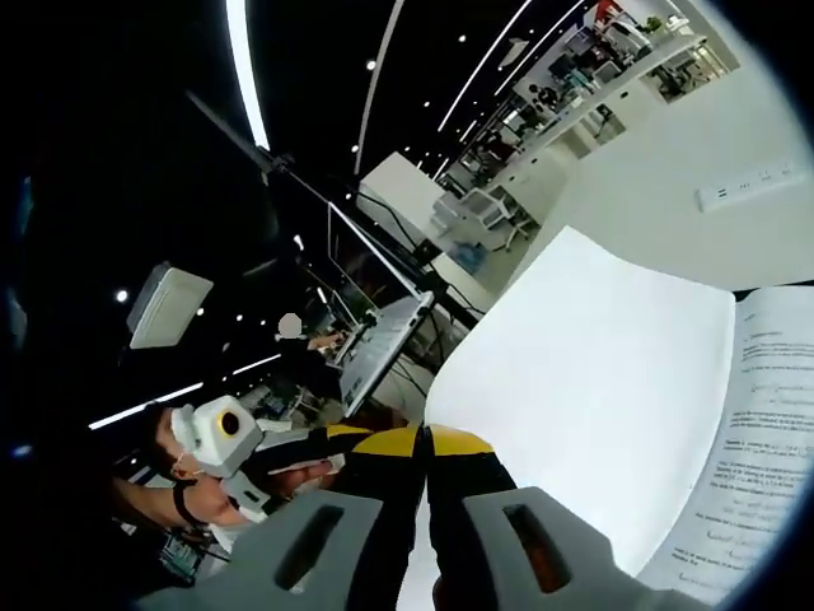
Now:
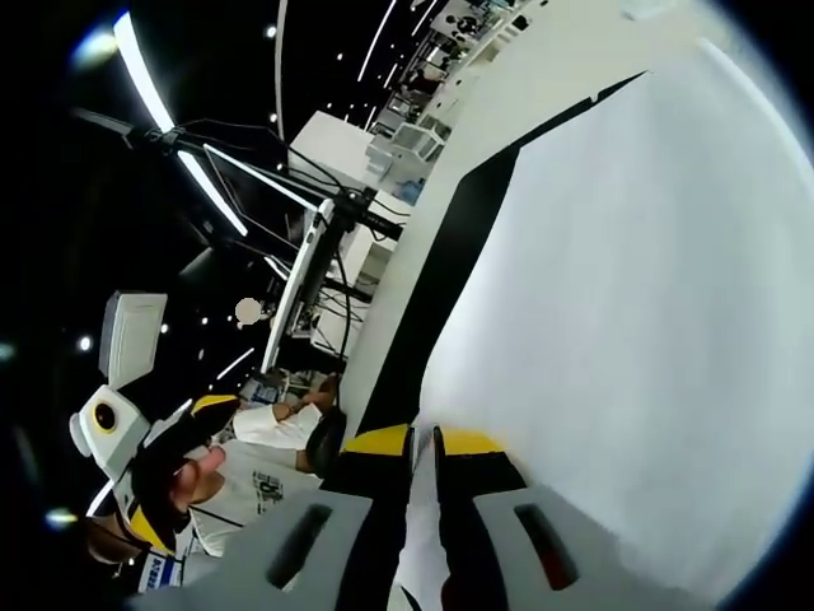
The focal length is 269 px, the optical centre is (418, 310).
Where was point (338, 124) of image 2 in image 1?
[412, 170]
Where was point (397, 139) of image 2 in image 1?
[466, 201]
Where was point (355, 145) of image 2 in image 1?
[424, 196]
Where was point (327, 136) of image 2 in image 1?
[400, 181]
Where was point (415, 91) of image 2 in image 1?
[490, 152]
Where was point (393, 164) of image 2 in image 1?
[457, 225]
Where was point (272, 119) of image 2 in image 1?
[353, 150]
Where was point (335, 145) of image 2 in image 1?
[405, 190]
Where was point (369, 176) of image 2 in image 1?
[430, 228]
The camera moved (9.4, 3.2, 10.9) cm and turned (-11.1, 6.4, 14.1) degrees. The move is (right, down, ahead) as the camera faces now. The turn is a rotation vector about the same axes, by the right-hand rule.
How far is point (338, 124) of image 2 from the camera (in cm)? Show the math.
Same point in image 1: (412, 170)
Lens distortion: too large to triangulate
Depth by eye ≈ 362.7 cm
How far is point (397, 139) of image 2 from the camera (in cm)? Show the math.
Same point in image 1: (466, 201)
Lens distortion: too large to triangulate
Depth by eye ≈ 274.4 cm
